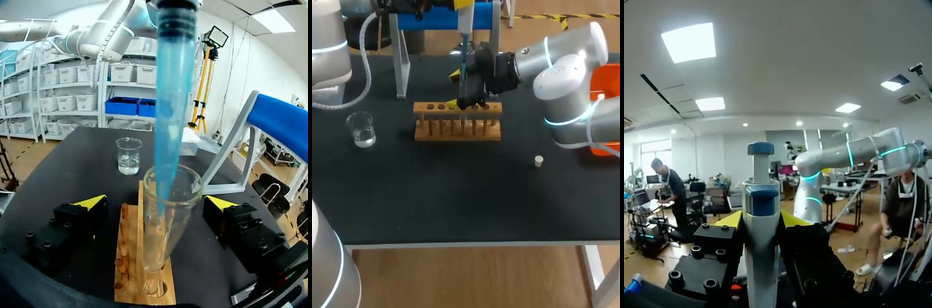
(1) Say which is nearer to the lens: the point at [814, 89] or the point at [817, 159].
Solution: point at [817, 159]
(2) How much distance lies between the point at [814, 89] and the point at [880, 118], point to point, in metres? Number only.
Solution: 4.39
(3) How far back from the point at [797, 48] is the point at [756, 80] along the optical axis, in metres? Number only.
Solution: 0.72
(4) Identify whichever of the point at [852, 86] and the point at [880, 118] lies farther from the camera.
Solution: point at [880, 118]
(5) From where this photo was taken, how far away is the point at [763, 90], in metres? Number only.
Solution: 2.68
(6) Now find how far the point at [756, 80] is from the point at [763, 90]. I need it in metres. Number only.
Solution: 0.38
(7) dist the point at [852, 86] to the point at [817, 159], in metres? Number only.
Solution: 2.90
